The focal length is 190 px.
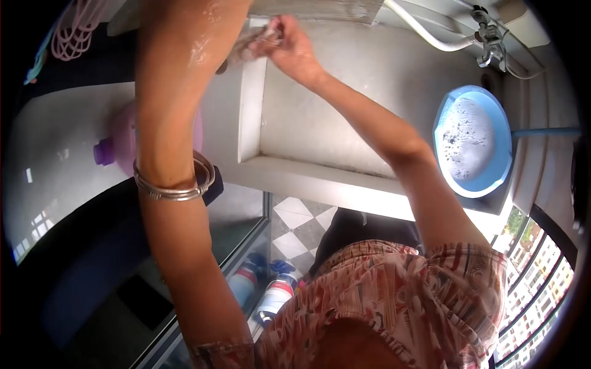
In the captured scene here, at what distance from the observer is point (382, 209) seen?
374 mm

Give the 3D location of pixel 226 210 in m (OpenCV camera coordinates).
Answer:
(-0.776, 0.297, 2.003)

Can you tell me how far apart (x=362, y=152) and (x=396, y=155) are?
0.273 meters

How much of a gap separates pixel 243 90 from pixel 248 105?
57 mm

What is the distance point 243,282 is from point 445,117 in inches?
81.11

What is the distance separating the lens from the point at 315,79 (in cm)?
23.5

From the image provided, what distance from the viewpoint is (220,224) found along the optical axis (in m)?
2.182

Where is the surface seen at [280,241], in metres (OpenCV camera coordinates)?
(-0.157, 0.571, 1.828)

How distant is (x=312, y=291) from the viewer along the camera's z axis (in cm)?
23.0

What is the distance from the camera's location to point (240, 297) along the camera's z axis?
167.4cm

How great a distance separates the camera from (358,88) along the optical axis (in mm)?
437

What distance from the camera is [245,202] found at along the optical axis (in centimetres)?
181.1

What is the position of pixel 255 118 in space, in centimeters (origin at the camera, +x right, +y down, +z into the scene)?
(-11.7, -19.0, 51.4)

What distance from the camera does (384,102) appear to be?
43.1 cm

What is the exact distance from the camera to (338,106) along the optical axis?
25.4 cm
